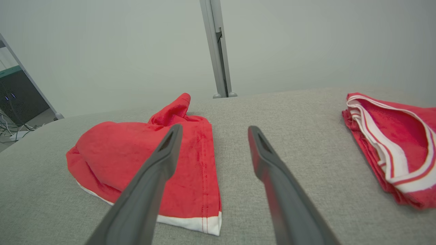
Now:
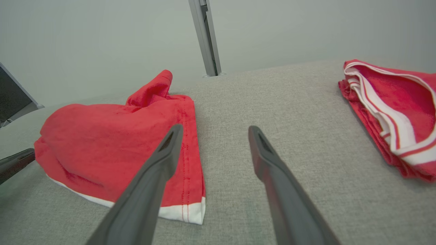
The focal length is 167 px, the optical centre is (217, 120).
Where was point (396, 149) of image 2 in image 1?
[391, 178]
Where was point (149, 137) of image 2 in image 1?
hidden
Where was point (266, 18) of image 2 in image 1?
[276, 45]
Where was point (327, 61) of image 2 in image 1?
[332, 89]
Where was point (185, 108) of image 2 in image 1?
[204, 130]
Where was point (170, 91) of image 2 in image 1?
[187, 111]
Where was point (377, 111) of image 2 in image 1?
[376, 141]
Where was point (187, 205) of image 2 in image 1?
[206, 218]
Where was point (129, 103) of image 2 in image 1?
[152, 122]
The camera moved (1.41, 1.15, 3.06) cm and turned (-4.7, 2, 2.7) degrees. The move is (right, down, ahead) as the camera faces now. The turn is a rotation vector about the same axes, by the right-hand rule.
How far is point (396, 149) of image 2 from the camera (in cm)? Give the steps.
Match in image 1: (391, 178)
Lens distortion: too large to triangulate
Depth: about 14.3 cm
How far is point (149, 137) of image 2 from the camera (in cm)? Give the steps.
Match in image 1: hidden, so can't triangulate
Depth: about 18.3 cm
